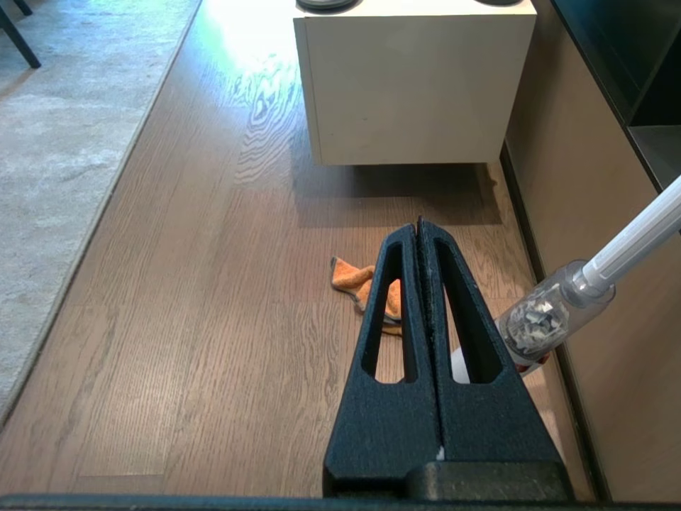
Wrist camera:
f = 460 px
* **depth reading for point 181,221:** 99.4 cm.
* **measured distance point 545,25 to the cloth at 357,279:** 57.3 cm.
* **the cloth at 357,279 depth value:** 84.3 cm.
